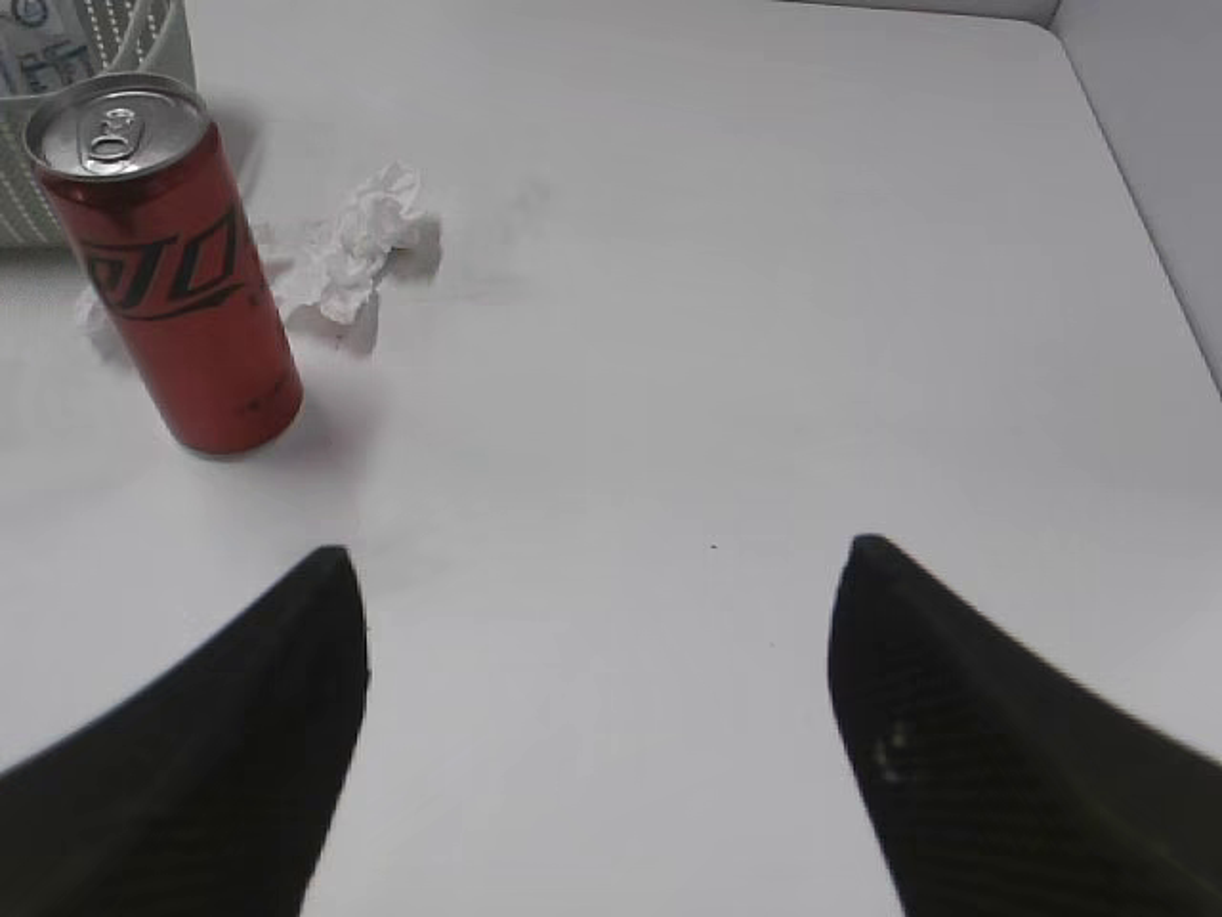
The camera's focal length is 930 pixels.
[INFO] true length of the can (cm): 14.5
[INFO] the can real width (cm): 5.2
